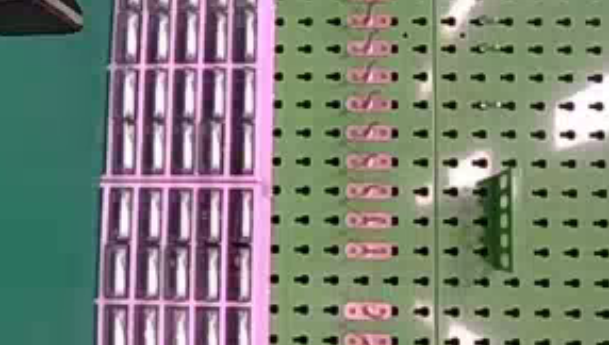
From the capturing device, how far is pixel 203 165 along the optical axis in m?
0.63

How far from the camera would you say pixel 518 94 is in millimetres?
788

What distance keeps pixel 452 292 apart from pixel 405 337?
0.348ft

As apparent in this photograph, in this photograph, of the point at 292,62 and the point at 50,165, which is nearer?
the point at 50,165

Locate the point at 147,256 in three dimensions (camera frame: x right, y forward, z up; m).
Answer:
(-0.212, 0.618, -0.115)

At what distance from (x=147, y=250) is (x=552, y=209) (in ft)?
2.10

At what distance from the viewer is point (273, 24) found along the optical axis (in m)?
0.79

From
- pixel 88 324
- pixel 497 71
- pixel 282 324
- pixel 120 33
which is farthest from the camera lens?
pixel 497 71

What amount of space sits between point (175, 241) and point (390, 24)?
527 millimetres

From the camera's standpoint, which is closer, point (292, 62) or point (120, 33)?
point (120, 33)

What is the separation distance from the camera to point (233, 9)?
0.67m

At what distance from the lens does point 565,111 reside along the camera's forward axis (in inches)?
30.77

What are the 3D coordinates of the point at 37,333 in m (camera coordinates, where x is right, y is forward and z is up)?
(-0.291, 0.486, -0.175)

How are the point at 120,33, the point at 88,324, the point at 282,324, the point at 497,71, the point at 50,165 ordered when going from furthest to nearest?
the point at 497,71 → the point at 282,324 → the point at 120,33 → the point at 88,324 → the point at 50,165

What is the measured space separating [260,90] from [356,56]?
22.2 cm

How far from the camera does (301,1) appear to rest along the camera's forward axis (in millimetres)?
831

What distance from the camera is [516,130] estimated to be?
77.8 cm

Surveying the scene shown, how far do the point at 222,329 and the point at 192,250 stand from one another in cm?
11.2

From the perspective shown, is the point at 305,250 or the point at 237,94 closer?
the point at 237,94

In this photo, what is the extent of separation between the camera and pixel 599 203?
0.75m

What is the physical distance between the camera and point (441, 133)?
784mm

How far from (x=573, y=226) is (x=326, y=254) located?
1.384 ft

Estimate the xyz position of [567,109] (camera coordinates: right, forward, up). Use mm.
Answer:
(454, 796, 108)
